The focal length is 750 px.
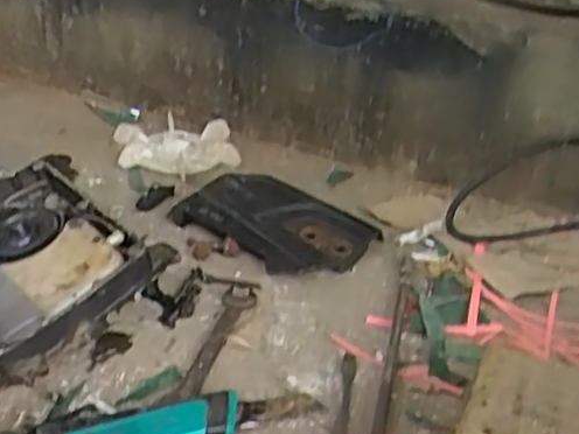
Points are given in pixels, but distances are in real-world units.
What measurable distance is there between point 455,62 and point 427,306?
27.2 centimetres

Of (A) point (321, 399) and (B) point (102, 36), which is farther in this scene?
(B) point (102, 36)

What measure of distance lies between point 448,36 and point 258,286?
313 millimetres

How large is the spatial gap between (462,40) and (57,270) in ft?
1.44

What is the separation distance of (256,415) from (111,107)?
0.56 metres

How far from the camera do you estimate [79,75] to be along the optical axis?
0.94 meters

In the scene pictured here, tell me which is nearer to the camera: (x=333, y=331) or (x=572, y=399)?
(x=572, y=399)

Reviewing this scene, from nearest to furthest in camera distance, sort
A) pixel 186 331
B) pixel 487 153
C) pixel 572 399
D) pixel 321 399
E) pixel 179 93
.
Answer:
1. pixel 572 399
2. pixel 321 399
3. pixel 186 331
4. pixel 487 153
5. pixel 179 93

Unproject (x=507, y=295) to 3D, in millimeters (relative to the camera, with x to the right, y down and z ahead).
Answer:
(177, 64, 617)

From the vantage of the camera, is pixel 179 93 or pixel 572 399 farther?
pixel 179 93

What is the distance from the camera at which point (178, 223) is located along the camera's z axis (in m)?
0.69

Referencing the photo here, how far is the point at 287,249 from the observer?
0.64 metres

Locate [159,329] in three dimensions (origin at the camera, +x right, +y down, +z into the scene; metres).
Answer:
(-0.098, 0.084, 0.563)

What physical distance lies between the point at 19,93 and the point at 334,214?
0.51 metres

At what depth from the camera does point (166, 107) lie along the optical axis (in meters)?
0.89

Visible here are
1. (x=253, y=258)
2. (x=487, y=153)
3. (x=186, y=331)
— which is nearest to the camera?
(x=186, y=331)

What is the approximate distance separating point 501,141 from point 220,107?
31.4cm

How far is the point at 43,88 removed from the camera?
3.185ft

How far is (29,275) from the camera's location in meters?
0.54

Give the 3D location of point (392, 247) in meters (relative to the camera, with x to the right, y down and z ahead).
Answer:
(0.093, 0.028, 0.680)

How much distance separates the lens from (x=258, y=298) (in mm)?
600

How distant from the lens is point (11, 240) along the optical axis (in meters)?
0.57

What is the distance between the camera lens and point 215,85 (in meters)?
0.86
